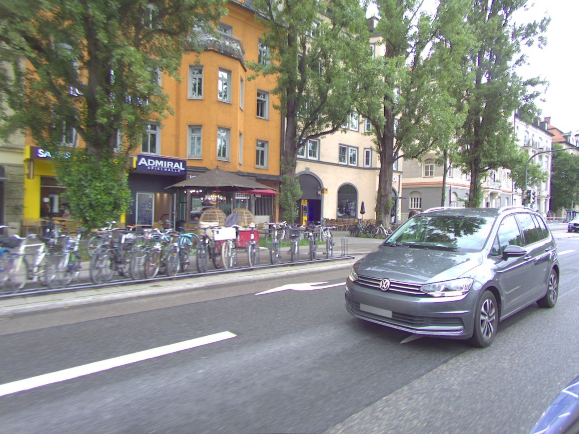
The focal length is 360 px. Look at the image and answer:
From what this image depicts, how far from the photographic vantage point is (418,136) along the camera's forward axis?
18574 mm

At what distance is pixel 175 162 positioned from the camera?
18945 millimetres

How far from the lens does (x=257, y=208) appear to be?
977 inches

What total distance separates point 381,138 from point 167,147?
41.4 feet

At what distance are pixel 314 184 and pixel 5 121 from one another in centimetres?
2028

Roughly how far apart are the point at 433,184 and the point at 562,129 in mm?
57690

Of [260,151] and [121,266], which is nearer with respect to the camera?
[121,266]

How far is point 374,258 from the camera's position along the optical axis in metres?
4.91

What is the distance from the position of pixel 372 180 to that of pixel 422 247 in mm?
27555

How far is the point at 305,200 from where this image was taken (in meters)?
28.2

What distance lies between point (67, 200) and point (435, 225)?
10650mm

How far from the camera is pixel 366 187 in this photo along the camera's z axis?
3168 cm

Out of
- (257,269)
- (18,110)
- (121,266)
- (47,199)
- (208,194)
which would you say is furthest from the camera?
(208,194)

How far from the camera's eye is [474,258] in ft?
14.2

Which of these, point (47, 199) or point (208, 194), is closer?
point (47, 199)

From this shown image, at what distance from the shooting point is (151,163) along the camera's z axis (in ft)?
59.5

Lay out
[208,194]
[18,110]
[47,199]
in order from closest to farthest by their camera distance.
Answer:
[18,110] → [47,199] → [208,194]

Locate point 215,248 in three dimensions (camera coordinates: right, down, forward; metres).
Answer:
(-1.87, 0.77, 9.02)

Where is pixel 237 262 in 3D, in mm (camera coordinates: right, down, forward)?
(-1428, 1220, 9934)

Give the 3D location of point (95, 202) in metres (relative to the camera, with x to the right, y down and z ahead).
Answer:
(-6.07, -0.44, 11.15)

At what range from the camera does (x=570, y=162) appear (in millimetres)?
67845

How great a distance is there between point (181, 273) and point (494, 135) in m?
26.3

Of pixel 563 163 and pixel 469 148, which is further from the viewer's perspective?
pixel 563 163
